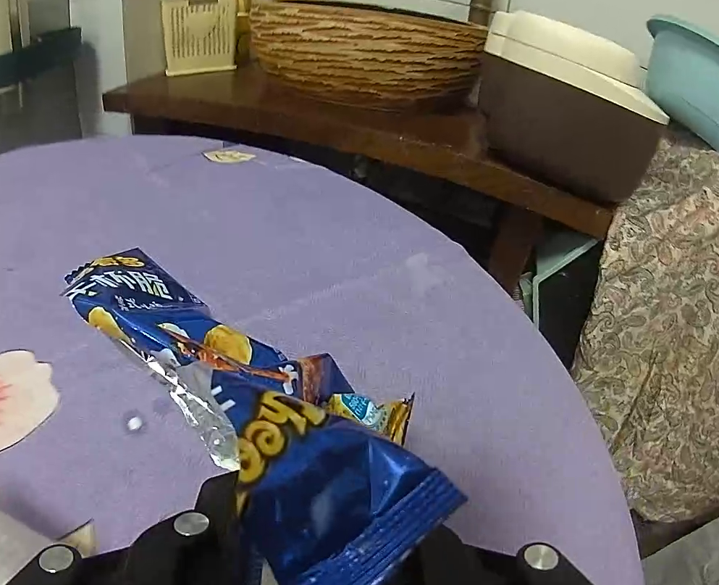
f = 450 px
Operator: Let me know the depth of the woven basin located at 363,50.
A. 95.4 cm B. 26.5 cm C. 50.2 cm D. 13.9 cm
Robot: C
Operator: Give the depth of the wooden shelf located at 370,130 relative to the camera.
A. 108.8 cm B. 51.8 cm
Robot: B
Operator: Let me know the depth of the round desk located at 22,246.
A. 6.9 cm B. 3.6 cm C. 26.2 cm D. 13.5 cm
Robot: C
